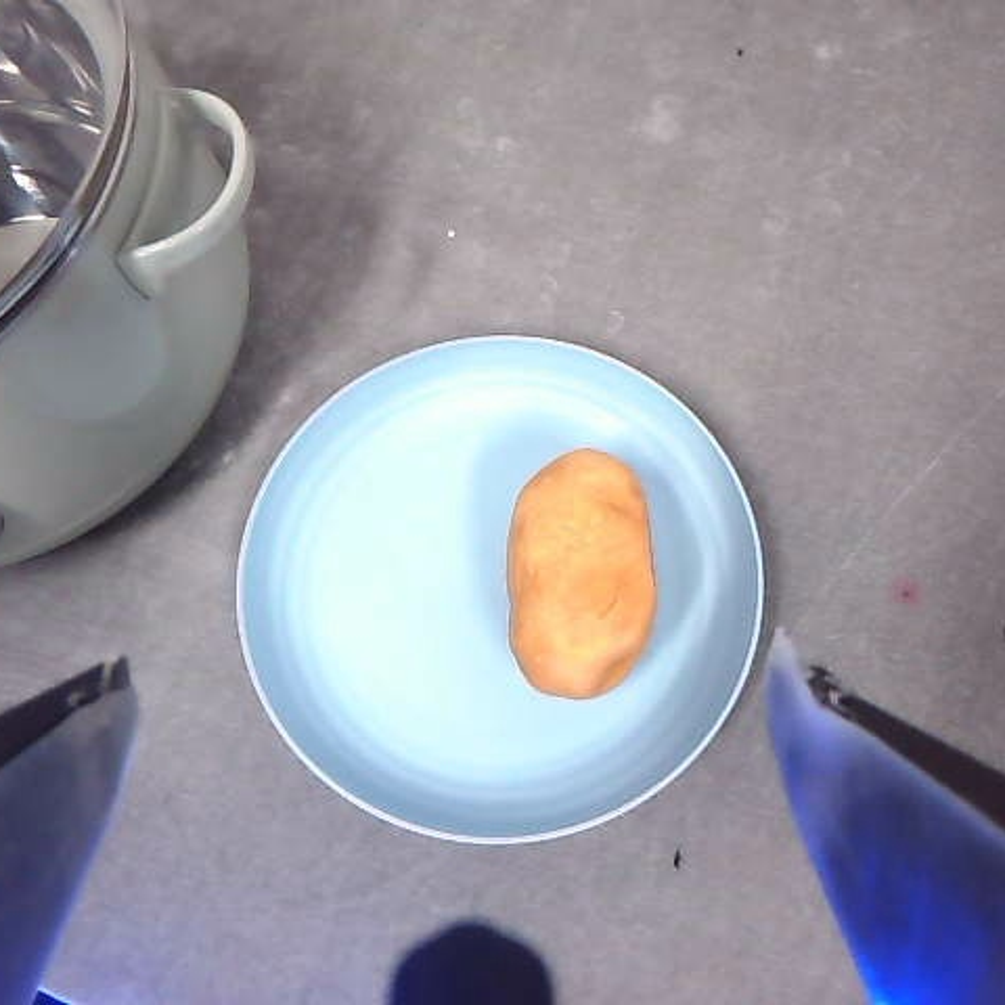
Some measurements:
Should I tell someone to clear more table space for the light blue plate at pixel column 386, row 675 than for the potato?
Yes

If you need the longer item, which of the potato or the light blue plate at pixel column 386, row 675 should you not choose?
The potato

